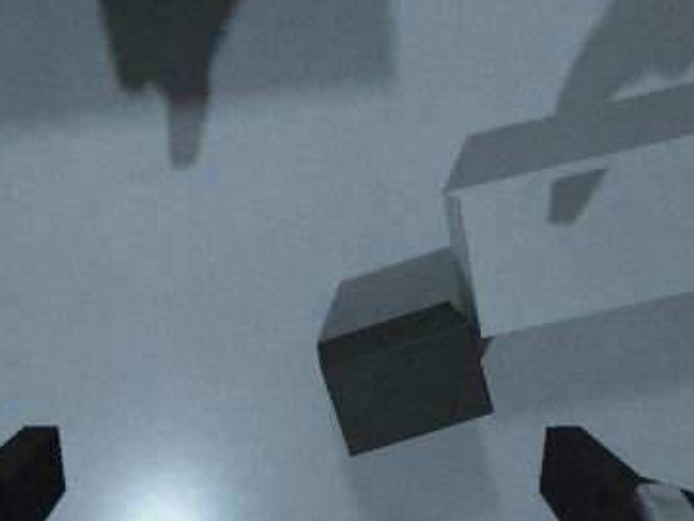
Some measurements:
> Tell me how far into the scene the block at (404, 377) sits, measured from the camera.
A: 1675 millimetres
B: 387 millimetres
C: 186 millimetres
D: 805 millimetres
C
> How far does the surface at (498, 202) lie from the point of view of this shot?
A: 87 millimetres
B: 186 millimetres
B
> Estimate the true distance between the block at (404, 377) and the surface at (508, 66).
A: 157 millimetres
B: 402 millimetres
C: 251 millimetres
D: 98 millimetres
D
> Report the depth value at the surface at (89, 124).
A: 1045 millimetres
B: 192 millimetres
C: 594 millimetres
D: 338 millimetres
B
